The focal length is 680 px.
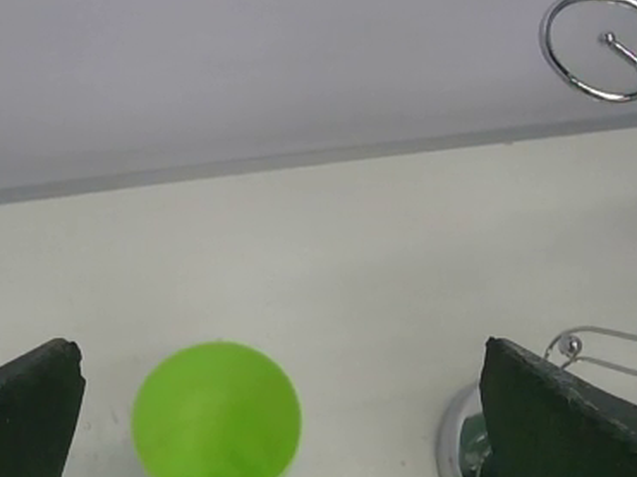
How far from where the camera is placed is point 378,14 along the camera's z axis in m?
0.595

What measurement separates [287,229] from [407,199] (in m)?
0.125

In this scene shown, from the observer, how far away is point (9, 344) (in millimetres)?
504

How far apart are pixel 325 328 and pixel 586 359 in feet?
0.713

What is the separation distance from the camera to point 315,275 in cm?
58.5

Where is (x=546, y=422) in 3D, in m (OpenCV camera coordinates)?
(0.038, 0.031, 0.112)

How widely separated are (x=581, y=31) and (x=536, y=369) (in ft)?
2.116

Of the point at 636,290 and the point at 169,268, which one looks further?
the point at 636,290

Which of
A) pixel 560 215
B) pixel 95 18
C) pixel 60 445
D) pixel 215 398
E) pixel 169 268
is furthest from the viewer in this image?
pixel 560 215

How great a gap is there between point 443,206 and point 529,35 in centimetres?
18.5

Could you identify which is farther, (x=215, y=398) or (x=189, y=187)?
(x=189, y=187)

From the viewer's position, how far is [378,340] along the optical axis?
0.552 metres

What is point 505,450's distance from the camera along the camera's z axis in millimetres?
132

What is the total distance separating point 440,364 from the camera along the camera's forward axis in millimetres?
546

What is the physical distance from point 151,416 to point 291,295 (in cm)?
24.3

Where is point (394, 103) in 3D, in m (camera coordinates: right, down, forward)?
(0.074, -0.134, 0.684)

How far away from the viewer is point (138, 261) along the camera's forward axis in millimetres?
569

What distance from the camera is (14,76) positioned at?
534 millimetres

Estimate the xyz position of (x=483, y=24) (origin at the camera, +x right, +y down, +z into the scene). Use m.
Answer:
(0.151, -0.197, 0.639)

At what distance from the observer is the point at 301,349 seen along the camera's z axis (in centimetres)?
53.7

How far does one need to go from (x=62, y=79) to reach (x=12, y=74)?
0.038 metres

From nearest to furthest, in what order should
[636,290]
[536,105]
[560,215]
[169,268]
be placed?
[169,268] → [636,290] → [560,215] → [536,105]

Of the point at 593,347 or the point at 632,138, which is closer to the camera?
the point at 593,347
